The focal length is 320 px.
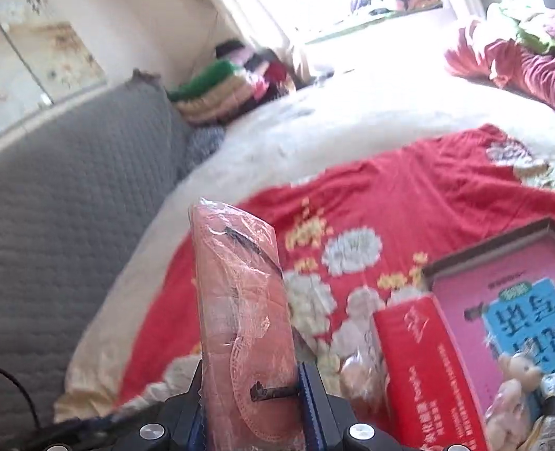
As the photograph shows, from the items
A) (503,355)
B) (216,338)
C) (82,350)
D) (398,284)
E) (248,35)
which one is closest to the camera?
(216,338)

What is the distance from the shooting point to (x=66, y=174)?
927 mm

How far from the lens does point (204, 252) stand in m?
0.113

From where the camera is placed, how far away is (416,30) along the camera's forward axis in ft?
7.726

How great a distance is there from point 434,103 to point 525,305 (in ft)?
2.518

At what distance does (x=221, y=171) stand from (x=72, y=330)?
29.54 inches

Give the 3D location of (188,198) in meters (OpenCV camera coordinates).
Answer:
(-0.311, -0.100, 1.115)

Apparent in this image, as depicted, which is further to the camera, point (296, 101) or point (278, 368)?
point (296, 101)

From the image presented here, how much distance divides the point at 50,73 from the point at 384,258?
5.651 feet

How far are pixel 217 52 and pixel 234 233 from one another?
2863 mm

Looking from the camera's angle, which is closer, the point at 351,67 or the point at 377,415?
the point at 377,415

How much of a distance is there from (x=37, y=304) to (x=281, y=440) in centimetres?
82.8

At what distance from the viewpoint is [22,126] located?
100.3cm

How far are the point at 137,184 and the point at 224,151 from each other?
1.323 feet

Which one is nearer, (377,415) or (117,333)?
(377,415)

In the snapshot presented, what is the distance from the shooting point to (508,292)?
1.051 feet

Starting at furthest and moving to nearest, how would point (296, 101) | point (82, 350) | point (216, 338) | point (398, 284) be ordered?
1. point (296, 101)
2. point (82, 350)
3. point (398, 284)
4. point (216, 338)

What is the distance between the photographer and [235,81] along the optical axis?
1825 millimetres

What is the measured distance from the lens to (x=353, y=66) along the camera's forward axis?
2498mm

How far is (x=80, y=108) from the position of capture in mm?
1237

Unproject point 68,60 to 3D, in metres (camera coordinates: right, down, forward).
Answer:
(-1.123, -0.996, 1.375)

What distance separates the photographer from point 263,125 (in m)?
1.473

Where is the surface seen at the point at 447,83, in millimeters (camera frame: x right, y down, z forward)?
(604, -540, 979)
